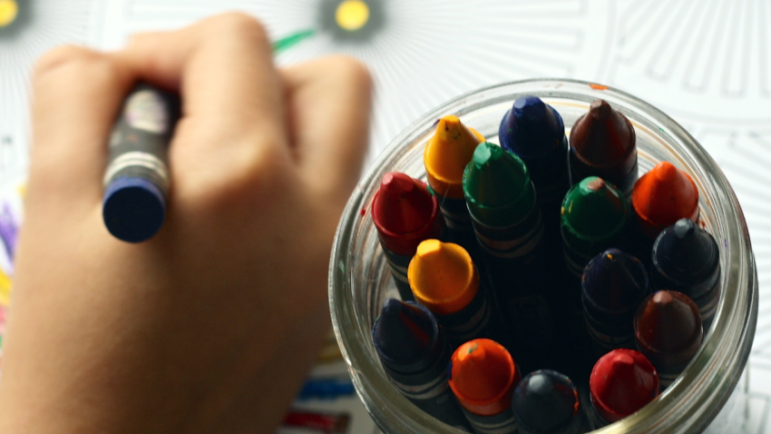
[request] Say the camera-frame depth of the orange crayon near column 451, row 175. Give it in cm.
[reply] 16.9
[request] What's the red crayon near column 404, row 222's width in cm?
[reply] 1.1
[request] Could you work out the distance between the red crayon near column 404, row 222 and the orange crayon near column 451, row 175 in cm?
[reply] 1.1
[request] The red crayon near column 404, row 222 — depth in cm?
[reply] 16.6
